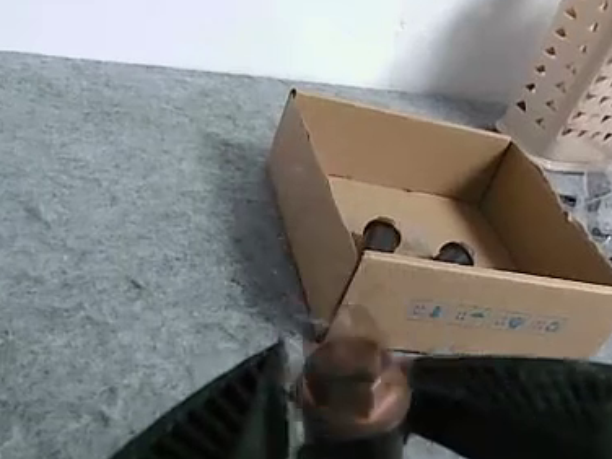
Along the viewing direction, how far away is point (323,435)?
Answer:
Estimated at 0.118 metres.
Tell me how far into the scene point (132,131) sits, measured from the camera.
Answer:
About 0.416 metres.
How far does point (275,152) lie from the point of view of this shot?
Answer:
About 0.421 metres.
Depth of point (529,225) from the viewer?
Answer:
About 0.433 metres from the camera.
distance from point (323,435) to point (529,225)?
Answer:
Around 0.342 metres, point to point.
